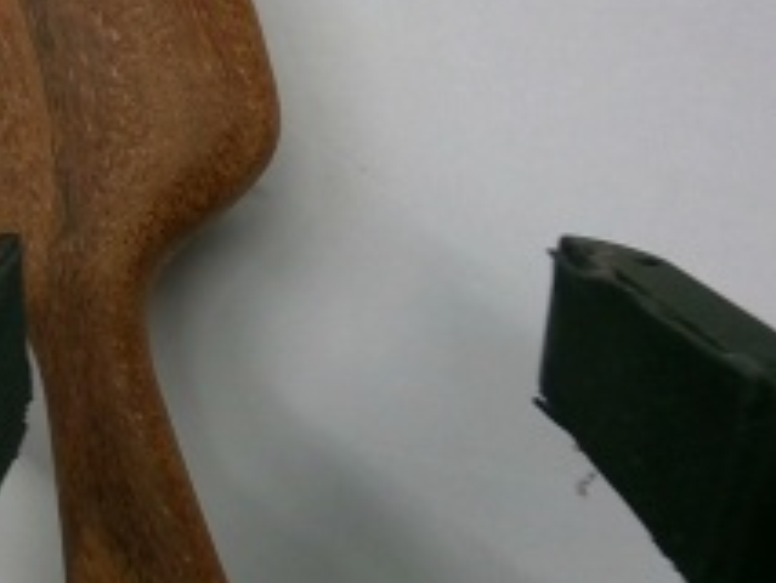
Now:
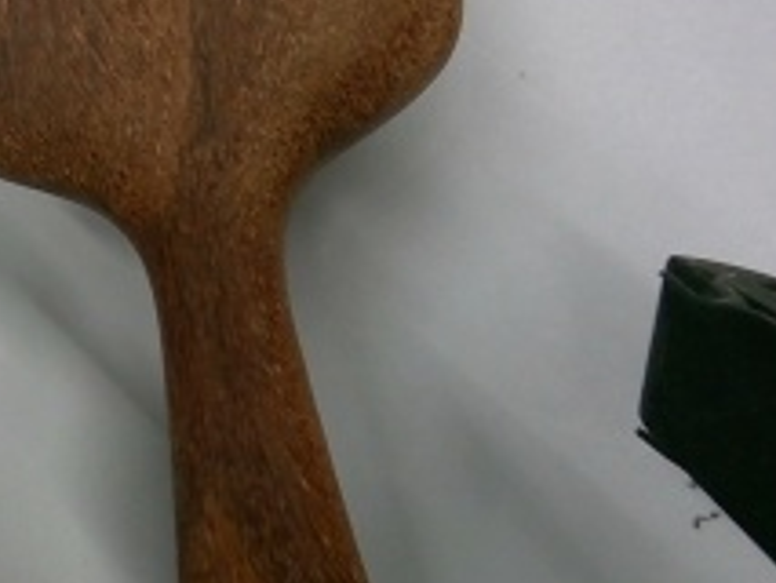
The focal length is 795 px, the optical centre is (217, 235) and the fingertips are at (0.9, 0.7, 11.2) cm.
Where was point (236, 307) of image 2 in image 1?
[101, 368]
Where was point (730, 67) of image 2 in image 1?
[536, 146]
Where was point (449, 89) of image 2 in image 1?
[298, 186]
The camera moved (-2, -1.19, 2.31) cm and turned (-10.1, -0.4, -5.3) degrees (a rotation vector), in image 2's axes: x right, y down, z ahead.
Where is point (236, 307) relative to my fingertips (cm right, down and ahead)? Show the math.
Same point in image 1: (101, 368)
Lens distortion: small
With the camera's turn undone = (101, 368) rotated by (10.1, 0.4, 5.3) degrees = (103, 216)
Shift in x = 103 - 236 = -133 px
Pixels from centre = 103 - 217 = -114 px
Depth = (focal length * move right - pixels from centre * move ahead) / shift = (795 * (-2) - (-114) * 2.31) / (-133) = (-1590 - (-263.34)) / (-133) = -1326.66 / (-133) = 10.0 cm
Right of the camera = (x - centre x) * depth / focal length = (236 - 217) * 10.0 / 795 = 0.2 cm
Down from the camera = (y - centre y) * depth / focal length = (307 - 235) * 10.0 / 795 = 0.9 cm
From the fingertips = (right, down, depth) - fingertips = (0.2, 0.9, 10.0) - (0.9, 0.7, 11.2) = (-0.7, 0.2, -1.2) cm
Is that point where the fingertips would close? yes
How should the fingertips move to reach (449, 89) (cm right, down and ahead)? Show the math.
Same point in image 1: (298, 186)
Lens distortion: small
With the camera's turn undone = (298, 186) rotated by (10.1, 0.4, 5.3) degrees = (317, 51)
Shift in x = 317 - 449 = -132 px
Pixels from centre = 317 - 217 = 100 px
Depth = (focal length * move right - pixels from centre * move ahead) / shift = (795 * (-2) - 100 * 2.31) / (-132) = (-1590 - 231) / (-132) = -1821 / (-132) = 13.8 cm
Right of the camera = (x - centre x) * depth / focal length = (449 - 217) * 13.8 / 795 = 4.0 cm
Down from the camera = (y - centre y) * depth / focal length = (89 - 235) * 13.8 / 795 = -2.5 cm
From the fingertips = (right, down, depth) - fingertips = (4.0, -2.5, 13.8) - (0.9, 0.7, 11.2) = (3.1, -3.2, 2.6) cm
Is that point where the fingertips would close? no
